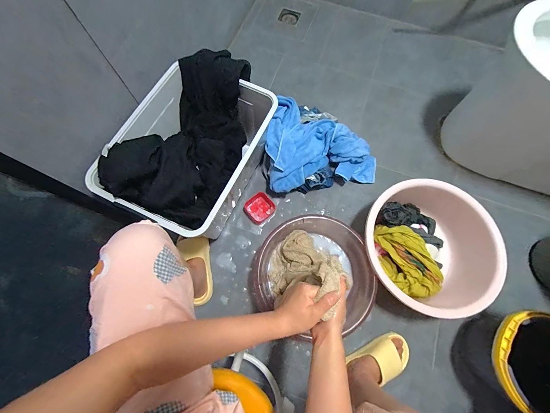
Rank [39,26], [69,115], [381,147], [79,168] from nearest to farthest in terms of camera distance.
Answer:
1. [39,26]
2. [69,115]
3. [79,168]
4. [381,147]

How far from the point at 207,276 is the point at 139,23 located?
0.691m

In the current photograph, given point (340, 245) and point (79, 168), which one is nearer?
point (79, 168)

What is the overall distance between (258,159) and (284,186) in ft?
0.451

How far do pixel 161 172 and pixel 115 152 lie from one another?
10.6 cm

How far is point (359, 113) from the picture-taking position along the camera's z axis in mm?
936

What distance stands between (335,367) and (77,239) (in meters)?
0.745

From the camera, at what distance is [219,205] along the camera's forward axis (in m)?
0.556

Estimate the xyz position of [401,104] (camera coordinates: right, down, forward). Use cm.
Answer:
(52.4, -42.6, 99.7)

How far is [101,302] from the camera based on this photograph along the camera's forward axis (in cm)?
32.6

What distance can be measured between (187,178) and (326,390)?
50.8 centimetres

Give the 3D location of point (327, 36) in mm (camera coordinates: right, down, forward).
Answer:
(230, -744, 1049)

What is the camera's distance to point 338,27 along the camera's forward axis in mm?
1057

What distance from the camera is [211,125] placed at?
0.662 m

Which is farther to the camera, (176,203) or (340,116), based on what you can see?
(340,116)

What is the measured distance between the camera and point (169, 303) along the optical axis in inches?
14.35

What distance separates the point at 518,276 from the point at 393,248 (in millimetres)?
434

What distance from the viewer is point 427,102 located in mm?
965

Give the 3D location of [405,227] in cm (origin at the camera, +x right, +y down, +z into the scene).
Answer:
(40.7, 6.4, 74.6)

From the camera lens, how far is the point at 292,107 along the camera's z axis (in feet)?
2.799

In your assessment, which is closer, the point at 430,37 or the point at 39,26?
the point at 39,26

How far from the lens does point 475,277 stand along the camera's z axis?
79.2 cm

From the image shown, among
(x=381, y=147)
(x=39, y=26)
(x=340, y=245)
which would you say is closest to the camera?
(x=39, y=26)
